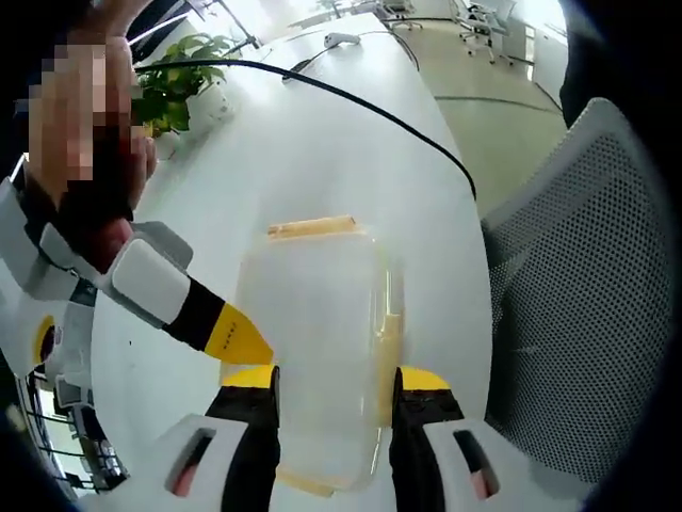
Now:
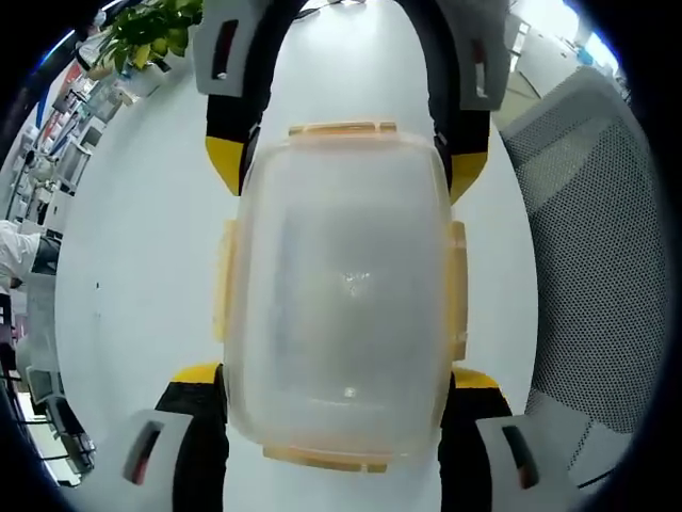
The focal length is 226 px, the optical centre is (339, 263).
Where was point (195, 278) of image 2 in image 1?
[201, 367]
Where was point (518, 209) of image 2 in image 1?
[480, 333]
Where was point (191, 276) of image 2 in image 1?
[198, 364]
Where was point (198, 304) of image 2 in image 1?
[203, 386]
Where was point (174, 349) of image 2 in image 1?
[188, 410]
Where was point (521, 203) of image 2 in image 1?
[487, 324]
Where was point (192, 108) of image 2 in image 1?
[197, 194]
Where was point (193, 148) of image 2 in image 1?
[196, 247]
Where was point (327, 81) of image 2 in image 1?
[301, 179]
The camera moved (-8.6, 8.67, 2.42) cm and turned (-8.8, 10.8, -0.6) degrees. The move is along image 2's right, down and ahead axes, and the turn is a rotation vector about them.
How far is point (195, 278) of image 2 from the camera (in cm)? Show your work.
Same point in image 1: (201, 367)
Lens distortion: too large to triangulate
Depth by eye: about 19.4 cm
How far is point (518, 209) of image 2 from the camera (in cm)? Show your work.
Same point in image 1: (480, 333)
Lens distortion: too large to triangulate
Depth by eye: about 16.3 cm
